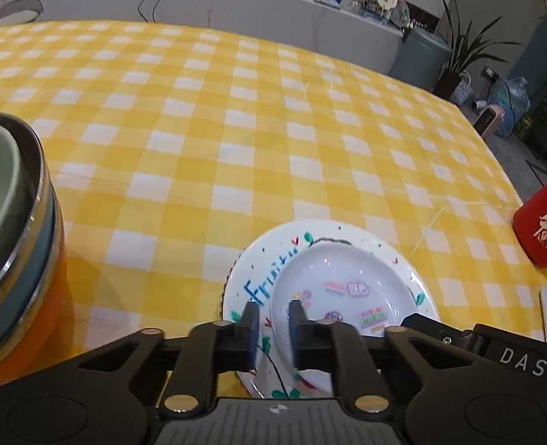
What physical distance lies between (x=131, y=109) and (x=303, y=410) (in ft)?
0.991

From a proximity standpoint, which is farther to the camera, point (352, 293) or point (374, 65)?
point (374, 65)

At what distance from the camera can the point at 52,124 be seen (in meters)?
0.240

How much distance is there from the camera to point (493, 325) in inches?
9.47

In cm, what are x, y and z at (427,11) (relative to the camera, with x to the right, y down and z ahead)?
(92.0, -128.0, 149.9)

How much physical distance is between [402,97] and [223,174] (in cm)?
39.4

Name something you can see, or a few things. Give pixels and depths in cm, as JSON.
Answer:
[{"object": "larger white plate", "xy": [259, 263], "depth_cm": 19.0}, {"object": "small white plate", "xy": [341, 285], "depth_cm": 19.9}]

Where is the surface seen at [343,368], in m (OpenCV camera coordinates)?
(0.017, 0.036, 0.073)

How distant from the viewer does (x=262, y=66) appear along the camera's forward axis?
1.343ft

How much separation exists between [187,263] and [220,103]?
0.637 feet

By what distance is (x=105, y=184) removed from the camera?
21.8 centimetres

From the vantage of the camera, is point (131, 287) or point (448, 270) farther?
point (448, 270)

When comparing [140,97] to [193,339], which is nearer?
[193,339]

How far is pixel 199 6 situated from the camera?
1.306 metres

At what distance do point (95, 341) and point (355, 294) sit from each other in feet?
0.521

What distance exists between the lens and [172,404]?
58 mm

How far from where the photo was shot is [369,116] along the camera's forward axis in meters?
0.401

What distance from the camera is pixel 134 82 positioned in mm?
311
